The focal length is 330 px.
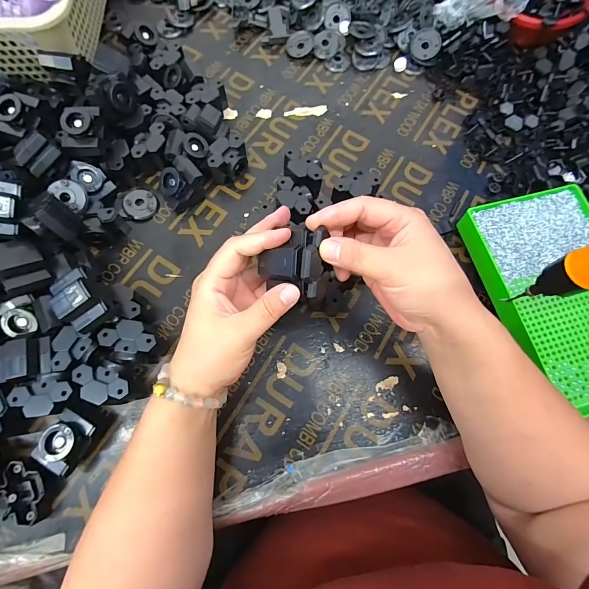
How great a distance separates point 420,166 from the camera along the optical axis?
45.1cm

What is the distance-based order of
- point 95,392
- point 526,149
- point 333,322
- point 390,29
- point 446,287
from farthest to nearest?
point 390,29
point 526,149
point 333,322
point 95,392
point 446,287

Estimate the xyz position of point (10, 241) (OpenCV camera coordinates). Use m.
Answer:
(-0.297, -0.056, 0.343)

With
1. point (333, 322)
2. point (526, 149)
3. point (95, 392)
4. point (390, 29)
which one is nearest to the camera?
point (95, 392)

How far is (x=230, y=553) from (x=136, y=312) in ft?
1.171

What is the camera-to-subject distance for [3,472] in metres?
0.309

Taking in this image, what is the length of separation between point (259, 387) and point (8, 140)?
0.420 m

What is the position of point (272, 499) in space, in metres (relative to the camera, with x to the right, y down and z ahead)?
(-0.021, 0.202, 0.324)

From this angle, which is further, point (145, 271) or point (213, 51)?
point (213, 51)

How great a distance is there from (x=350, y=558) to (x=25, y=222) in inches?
17.83

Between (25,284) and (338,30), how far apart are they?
553mm

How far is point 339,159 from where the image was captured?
0.454 metres

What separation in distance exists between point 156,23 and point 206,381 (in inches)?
22.79

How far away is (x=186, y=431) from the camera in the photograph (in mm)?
262

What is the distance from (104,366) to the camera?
328 millimetres

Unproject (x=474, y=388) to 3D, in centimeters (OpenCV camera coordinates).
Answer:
(14.1, 7.4, 25.6)

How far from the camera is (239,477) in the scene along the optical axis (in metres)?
0.333

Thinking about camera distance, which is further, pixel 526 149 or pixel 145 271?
pixel 526 149

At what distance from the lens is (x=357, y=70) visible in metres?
0.509

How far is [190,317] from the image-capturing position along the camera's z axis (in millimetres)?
256

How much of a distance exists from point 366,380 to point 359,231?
0.171 meters

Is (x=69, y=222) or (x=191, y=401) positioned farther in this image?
(x=69, y=222)

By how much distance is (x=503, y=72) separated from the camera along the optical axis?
0.471 m
